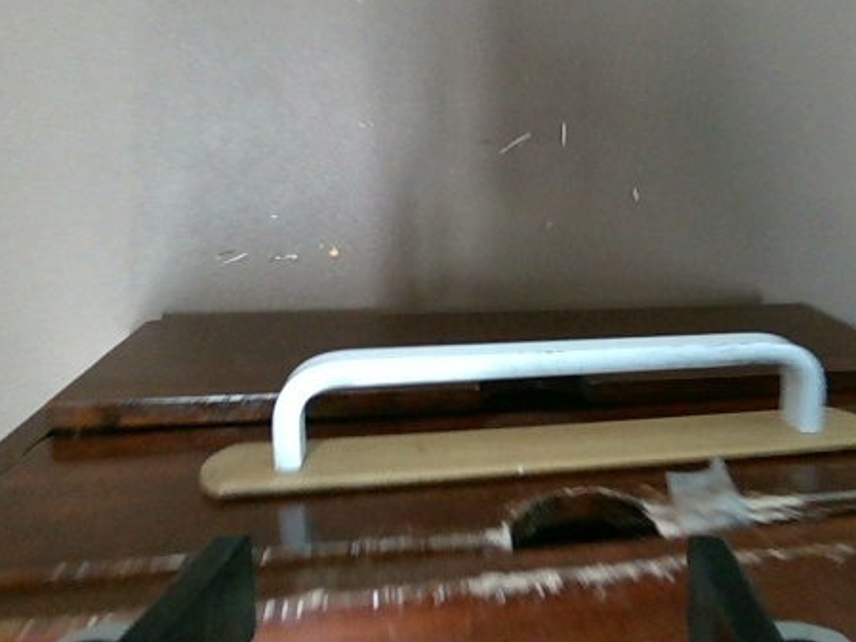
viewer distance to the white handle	211 millimeters
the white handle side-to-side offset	left by 34 millimeters
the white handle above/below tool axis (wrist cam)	up by 32 millimeters
